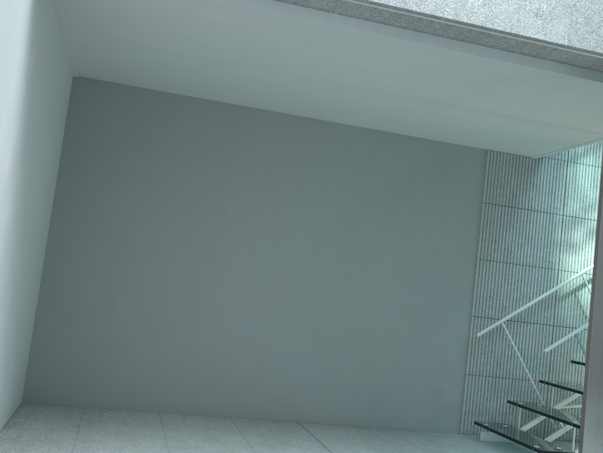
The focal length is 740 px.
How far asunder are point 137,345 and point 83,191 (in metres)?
1.01

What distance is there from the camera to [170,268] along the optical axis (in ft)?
15.5

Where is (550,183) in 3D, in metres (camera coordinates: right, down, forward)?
(1.83, -0.32, 5.36)

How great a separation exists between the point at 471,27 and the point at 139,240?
2.52 m

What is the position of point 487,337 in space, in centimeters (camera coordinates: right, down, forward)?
(131, 78, 518)

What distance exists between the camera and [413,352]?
5.06 metres

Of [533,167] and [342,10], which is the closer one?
[342,10]

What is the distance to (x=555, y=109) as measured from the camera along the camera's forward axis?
158 inches

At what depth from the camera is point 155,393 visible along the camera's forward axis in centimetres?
465

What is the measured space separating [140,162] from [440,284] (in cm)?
218

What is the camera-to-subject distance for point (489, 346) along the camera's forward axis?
17.0 ft

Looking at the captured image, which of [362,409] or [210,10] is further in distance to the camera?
[362,409]

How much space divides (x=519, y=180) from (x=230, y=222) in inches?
83.3

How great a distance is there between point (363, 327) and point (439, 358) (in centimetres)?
60

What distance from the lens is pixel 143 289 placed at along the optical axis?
4.67 m

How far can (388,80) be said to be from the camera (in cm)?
388

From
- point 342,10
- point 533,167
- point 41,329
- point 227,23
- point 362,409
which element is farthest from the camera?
point 533,167

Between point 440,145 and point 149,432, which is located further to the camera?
point 440,145

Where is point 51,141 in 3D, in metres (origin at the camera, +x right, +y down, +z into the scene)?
(-1.34, -0.46, 4.02)

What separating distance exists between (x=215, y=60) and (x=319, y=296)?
1.77m

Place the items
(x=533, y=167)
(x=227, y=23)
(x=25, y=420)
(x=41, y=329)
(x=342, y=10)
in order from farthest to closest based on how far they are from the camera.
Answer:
(x=533, y=167)
(x=41, y=329)
(x=25, y=420)
(x=227, y=23)
(x=342, y=10)

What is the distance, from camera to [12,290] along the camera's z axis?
3.41m

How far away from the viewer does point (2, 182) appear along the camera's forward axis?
2725mm
